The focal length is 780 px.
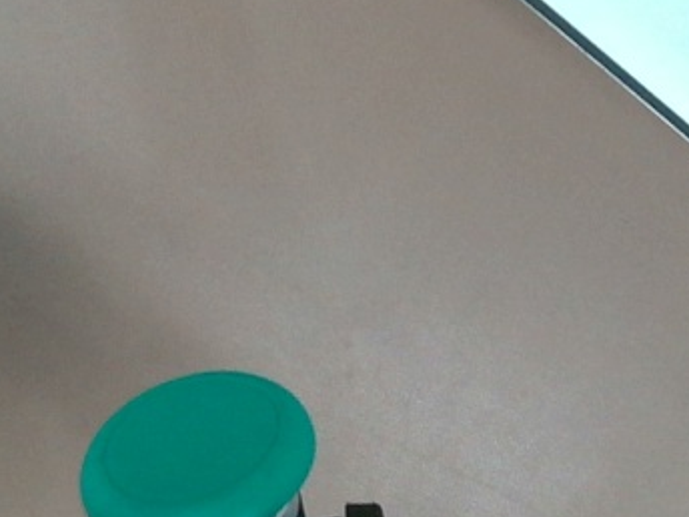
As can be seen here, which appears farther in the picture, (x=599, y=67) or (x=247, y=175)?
(x=599, y=67)

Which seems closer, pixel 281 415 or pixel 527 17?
pixel 281 415

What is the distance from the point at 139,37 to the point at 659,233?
0.29 m

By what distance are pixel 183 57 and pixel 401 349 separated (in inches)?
7.24

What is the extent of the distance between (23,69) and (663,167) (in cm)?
33.7

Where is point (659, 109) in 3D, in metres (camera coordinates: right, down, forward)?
(0.174, -0.083, 0.437)

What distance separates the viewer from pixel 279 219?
39.0 centimetres

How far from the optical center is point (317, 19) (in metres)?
0.40

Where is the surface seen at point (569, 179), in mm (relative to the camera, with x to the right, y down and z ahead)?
(119, -42, 419)

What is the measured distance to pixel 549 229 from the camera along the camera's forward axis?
16.39 inches

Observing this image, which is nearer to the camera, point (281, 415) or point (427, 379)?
point (281, 415)

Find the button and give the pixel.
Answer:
[197, 461]

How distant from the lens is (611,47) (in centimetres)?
43.2

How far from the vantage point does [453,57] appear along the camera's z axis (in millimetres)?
408

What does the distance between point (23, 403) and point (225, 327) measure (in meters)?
0.10

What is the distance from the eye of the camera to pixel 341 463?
39.3 centimetres

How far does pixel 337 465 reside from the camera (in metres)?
0.39

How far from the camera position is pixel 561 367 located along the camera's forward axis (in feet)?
1.36
